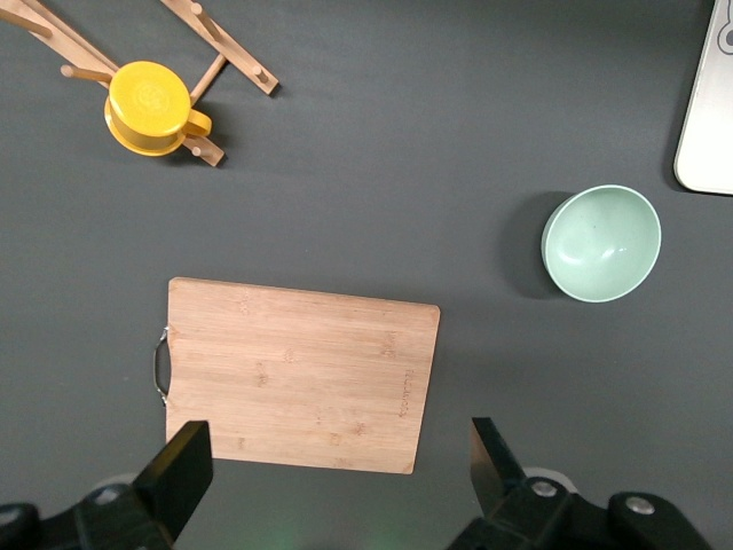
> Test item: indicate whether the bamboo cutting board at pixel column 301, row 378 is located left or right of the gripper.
Left.
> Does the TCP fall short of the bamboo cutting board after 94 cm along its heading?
No.
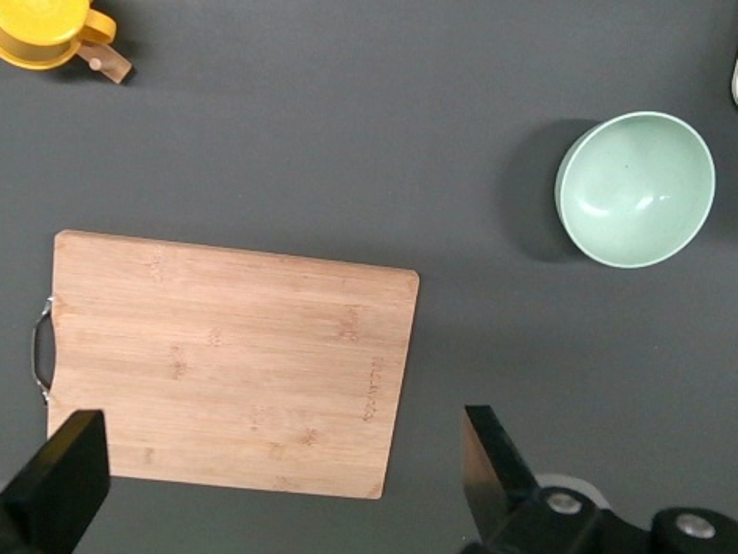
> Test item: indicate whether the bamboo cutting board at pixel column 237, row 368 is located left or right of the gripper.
Left.
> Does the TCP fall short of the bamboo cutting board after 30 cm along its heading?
Yes.
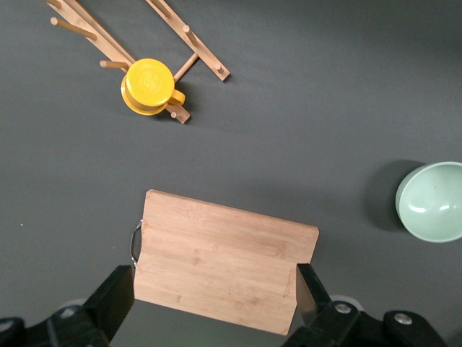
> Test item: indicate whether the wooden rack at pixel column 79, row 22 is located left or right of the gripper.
Left.
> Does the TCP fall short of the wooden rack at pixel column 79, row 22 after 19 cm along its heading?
Yes.
